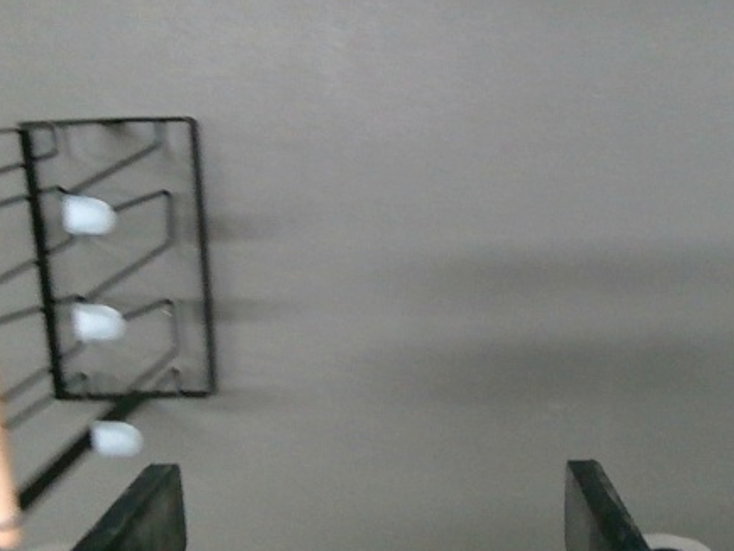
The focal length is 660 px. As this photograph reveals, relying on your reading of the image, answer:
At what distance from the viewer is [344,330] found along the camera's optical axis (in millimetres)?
534

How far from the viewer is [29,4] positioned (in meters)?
0.49

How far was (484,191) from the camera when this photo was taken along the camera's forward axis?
49.7cm

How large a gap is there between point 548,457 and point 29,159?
18.83 inches

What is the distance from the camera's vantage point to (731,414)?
20.49 inches

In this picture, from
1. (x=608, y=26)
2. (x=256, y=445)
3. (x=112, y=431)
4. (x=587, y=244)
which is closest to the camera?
(x=112, y=431)

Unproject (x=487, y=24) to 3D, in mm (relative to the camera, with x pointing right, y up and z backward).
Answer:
(89, 184, -468)

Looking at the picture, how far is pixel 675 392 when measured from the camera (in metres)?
0.52

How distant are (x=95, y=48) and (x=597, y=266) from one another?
0.42 meters

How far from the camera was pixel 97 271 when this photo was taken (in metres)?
0.54

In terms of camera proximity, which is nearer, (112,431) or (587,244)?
(112,431)

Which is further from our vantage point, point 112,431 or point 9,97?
point 9,97

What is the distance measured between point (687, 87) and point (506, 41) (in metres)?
0.14

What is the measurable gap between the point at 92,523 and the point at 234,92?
1.294 feet

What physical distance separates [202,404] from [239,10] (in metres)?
0.32

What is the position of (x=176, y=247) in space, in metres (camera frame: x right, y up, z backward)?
(-0.149, 0.022, -0.530)

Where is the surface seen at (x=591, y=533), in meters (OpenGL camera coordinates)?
(0.044, -0.050, -0.125)

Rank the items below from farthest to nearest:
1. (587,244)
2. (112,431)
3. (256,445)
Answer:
(256,445), (587,244), (112,431)

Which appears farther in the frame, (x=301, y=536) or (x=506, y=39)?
(x=301, y=536)

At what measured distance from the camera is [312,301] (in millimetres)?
530

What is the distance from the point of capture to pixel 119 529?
126 mm

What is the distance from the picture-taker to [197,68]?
1.624 feet

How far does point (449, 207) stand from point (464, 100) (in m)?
0.08
